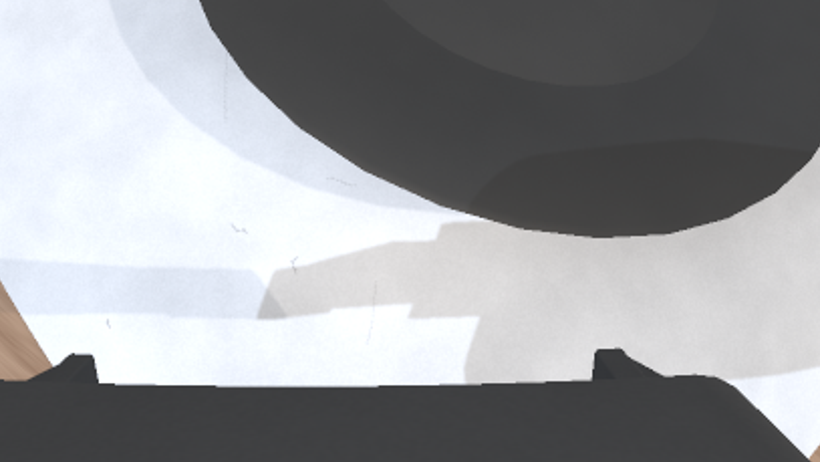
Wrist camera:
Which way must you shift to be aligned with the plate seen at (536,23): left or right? Relative to the gripper, the plate seen at (536,23) is on the right.
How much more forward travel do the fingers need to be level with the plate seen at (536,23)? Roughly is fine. To be level with the plate seen at (536,23), the gripper must still advance 84 mm.
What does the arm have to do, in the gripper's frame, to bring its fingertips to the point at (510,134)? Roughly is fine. The end effector reaches the point at (510,134) with its fingertips after moving 45 mm to the right, 47 mm up and 57 mm forward.
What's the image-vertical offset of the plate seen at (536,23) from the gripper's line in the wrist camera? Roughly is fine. Looking through the wrist camera, the vertical separation between the gripper's forward line and the plate seen at (536,23) is 81 mm up.
